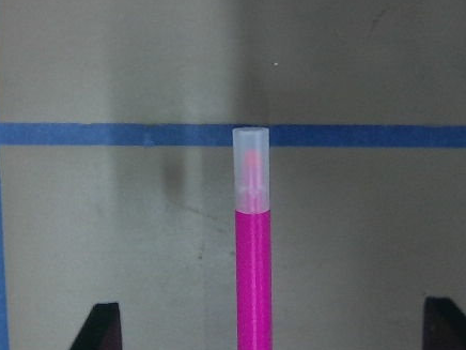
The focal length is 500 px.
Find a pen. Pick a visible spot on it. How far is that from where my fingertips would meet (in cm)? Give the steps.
Where the fingertips would meet: at (269, 311), depth: about 16.0 cm
Pen: at (250, 141), depth: about 20.4 cm
Forward = object depth - fingertip depth = 20.4 - 16.0 = 4.4 cm
Right of the fingertips: about -0.4 cm
Down from the fingertips: about -5.4 cm
Total distance = sqrt(forward^2 + right^2 + down^2) = sqrt(4.4^2 + (-0.4)^2 + (-5.4)^2) = 7.0 cm
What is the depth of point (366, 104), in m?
0.213
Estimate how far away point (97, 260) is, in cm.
22.3
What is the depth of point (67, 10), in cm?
21.0
